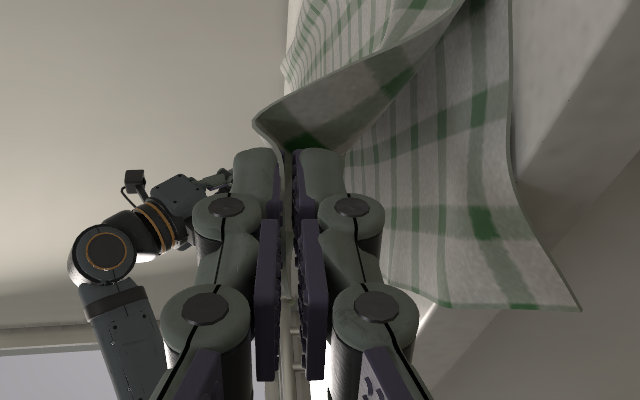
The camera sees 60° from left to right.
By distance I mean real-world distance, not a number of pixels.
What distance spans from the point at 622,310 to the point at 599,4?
299 mm

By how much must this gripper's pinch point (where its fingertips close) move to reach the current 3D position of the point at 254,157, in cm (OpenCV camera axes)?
(-0.9, -1.5, 0.1)

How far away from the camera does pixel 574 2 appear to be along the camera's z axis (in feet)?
0.39

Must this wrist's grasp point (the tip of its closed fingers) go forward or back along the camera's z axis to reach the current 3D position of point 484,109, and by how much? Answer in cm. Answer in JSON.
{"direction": "forward", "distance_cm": 1.9}

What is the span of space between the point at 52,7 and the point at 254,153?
782 millimetres

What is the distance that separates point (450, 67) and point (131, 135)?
919 millimetres

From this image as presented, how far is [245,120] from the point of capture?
3.325 feet

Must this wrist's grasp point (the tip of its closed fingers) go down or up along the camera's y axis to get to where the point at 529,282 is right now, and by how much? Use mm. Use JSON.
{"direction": "down", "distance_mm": 20}

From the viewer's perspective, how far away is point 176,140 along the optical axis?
103.9cm

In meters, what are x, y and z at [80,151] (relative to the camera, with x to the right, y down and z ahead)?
(-0.448, -0.091, 1.037)

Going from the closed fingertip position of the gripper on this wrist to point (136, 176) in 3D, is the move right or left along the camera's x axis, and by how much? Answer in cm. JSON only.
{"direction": "left", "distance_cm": 22.5}

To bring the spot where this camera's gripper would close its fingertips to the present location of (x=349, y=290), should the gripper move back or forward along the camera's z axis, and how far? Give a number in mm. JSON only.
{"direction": "back", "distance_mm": 41}

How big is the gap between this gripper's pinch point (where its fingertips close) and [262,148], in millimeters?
20

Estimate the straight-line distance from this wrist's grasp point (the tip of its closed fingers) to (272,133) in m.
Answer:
0.03

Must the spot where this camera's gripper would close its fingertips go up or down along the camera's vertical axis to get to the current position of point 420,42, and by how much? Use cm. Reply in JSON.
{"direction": "up", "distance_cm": 4.7}

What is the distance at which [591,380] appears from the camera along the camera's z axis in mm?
491

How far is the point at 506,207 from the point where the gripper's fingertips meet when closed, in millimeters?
60

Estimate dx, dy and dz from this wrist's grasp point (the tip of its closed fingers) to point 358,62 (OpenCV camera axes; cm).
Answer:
(1.8, -4.1, 0.9)

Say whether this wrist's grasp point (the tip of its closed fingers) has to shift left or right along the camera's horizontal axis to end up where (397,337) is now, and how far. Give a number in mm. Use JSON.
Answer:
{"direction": "right", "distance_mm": 20}

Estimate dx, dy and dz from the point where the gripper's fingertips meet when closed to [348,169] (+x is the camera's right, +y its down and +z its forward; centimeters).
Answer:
(2.7, -2.5, 23.5)
